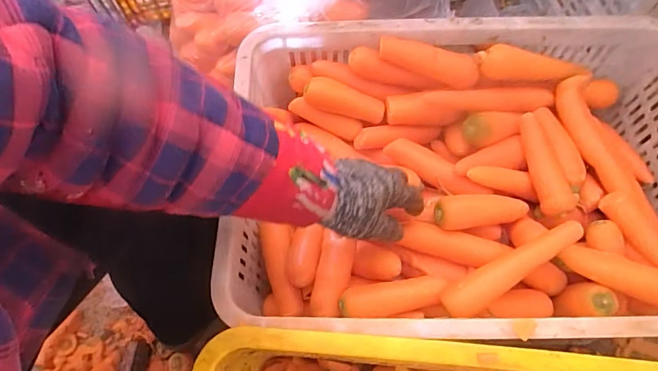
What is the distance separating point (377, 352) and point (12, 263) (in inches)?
11.19

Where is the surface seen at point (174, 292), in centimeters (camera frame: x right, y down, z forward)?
(-19.5, 13.5, 54.2)

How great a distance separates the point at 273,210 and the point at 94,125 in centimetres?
15.0

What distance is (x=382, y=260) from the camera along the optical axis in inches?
18.99

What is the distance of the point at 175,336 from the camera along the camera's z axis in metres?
0.595

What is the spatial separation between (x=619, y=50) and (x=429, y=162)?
0.289 metres

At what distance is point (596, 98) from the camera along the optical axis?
595 mm

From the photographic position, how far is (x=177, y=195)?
304 millimetres

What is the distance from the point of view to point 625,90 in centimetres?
58.3

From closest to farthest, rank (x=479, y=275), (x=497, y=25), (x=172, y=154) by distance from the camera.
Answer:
1. (x=172, y=154)
2. (x=479, y=275)
3. (x=497, y=25)

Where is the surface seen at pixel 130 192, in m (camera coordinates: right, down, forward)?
(-0.130, 0.004, 0.283)

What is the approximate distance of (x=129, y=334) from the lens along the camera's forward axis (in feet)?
2.169

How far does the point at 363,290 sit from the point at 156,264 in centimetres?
25.8

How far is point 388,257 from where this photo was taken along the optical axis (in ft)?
1.581

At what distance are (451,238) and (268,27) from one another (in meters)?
0.331

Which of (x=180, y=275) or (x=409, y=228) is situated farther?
(x=180, y=275)

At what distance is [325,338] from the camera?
38.4cm

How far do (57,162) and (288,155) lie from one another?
15.0cm

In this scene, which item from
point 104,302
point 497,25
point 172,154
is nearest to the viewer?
point 172,154

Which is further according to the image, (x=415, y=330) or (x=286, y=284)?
(x=286, y=284)

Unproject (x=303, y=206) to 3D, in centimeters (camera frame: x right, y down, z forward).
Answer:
(-2.1, 1.7, 34.7)

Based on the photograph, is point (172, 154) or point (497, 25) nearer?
point (172, 154)

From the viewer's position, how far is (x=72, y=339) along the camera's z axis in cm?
65.7
